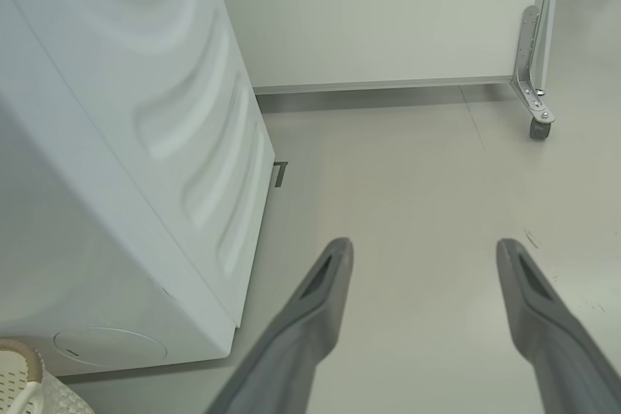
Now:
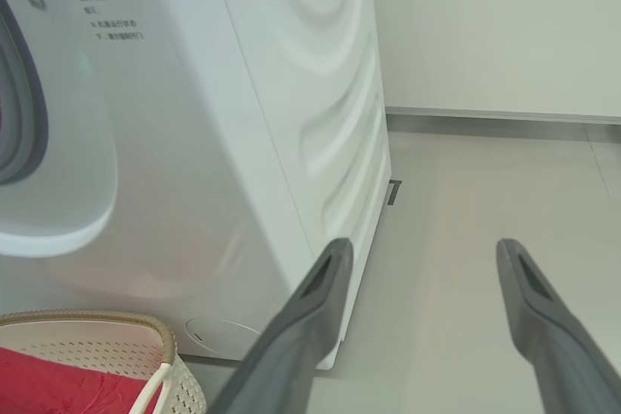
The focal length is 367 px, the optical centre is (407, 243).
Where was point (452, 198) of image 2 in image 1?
[341, 171]
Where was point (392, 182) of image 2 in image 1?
[277, 164]
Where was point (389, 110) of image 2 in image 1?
[259, 90]
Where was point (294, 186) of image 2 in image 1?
[136, 173]
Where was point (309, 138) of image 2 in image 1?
[149, 122]
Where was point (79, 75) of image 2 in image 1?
out of view
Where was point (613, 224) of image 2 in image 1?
[490, 176]
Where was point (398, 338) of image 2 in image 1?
hidden
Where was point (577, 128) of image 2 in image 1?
[454, 91]
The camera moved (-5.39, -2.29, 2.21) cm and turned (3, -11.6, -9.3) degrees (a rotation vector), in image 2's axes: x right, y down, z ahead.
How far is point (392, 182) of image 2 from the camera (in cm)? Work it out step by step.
Match in image 1: (277, 164)
Lens distortion: small
With the camera's turn undone = (277, 164) rotated by (-3, 11.6, 9.3) degrees = (369, 174)
Disparity in x = 369 - 392 = -23 px
Pixels from centre = 369 - 407 = -38 px
Depth = (focal length * move right - pixels from centre * move ahead) / disparity = (367 * (-5.39) - (-38) * 2.21) / (-23) = (-1978.13 - (-83.98)) / (-23) = -1894.15 / (-23) = 82.4 cm
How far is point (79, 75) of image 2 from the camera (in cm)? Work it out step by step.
Match in image 1: out of view, so can't triangulate
Estimated depth: about 23.9 cm
